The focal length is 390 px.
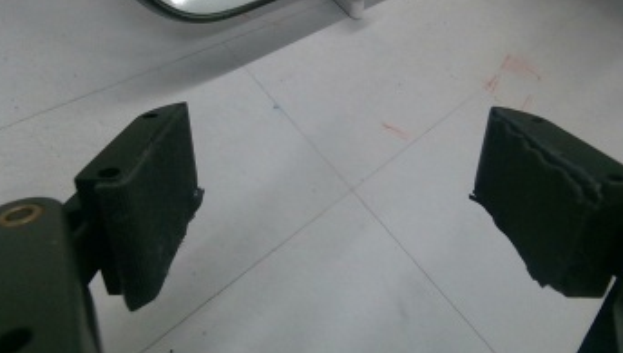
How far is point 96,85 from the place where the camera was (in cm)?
15.8

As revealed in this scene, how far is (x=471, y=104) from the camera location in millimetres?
213

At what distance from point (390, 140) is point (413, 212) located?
37mm

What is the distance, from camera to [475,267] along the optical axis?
167 mm

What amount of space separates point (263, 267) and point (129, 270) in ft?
0.224

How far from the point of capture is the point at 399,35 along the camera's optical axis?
224mm

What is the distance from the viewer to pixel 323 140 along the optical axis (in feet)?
0.577

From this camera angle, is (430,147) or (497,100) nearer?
(430,147)

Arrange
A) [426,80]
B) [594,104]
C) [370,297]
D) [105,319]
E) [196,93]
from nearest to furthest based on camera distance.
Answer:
1. [105,319]
2. [370,297]
3. [196,93]
4. [426,80]
5. [594,104]

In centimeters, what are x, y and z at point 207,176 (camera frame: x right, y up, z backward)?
(-4.0, 0.0, -15.3)

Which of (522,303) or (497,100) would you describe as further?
(497,100)

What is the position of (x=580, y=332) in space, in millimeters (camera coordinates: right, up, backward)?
(114, -66, -166)

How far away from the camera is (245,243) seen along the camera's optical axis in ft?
0.475

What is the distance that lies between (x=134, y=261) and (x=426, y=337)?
0.112m

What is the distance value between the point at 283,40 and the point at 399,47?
6.7 centimetres

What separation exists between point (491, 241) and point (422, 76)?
9.4 centimetres

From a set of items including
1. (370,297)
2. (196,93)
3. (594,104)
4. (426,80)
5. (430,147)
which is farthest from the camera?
(594,104)

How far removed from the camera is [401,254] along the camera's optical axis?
0.160m

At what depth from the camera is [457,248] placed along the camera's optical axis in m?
0.168

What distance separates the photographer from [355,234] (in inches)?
6.25

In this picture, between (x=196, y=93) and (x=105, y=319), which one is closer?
(x=105, y=319)

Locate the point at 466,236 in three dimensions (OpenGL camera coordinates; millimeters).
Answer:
(68, -26, -173)
